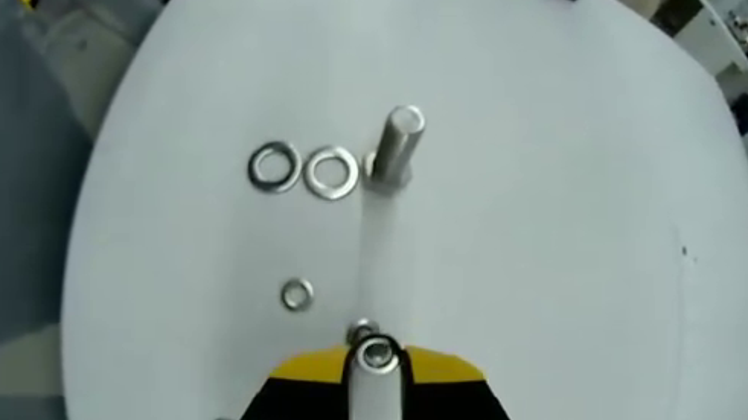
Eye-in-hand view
the small washer at <329, 152> est. width (cm) ... 3.5
depth to the small washer at <329, 152> (cm) ... 20.8
